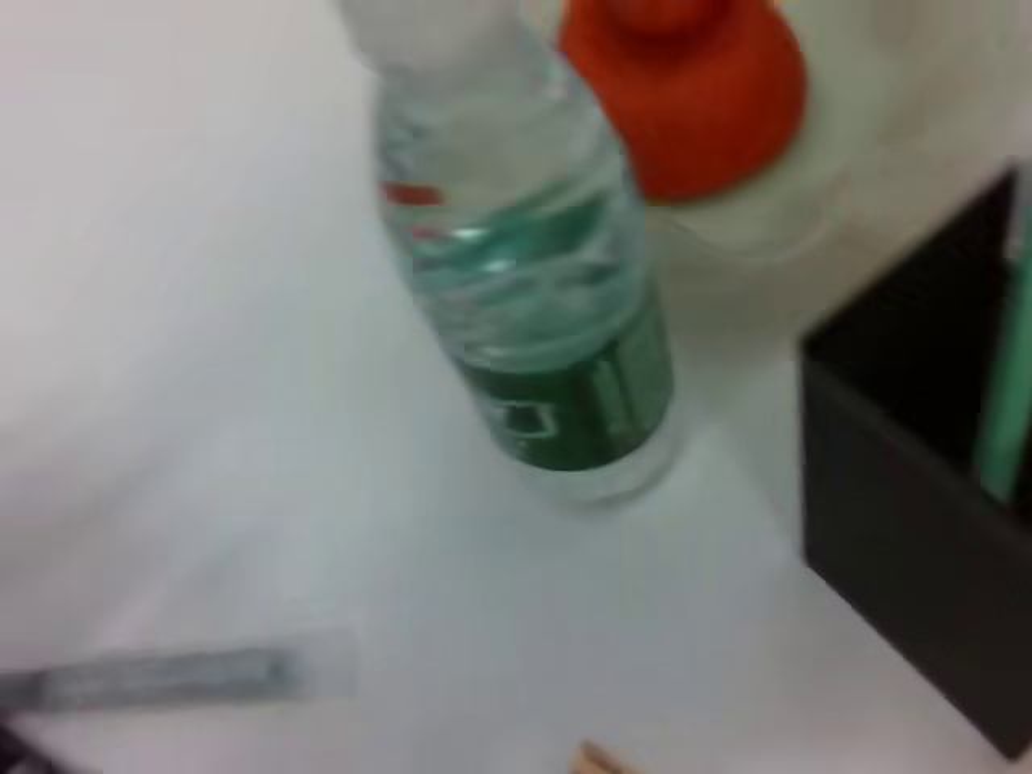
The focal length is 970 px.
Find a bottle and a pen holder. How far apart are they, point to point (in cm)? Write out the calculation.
Bottle: at (510, 208), depth ≈ 19.4 cm
Pen holder: at (908, 539), depth ≈ 20.4 cm
Offset in the image plane ≈ 10.6 cm
Depth offset = 20.4 − 19.4 = 1.0 cm
Total distance = √(offset in the image plane² + depth offset²) = √(10.6² + 1.0²) = 10.6 cm
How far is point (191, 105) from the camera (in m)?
0.444
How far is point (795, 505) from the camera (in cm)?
28.5
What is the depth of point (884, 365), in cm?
21.9
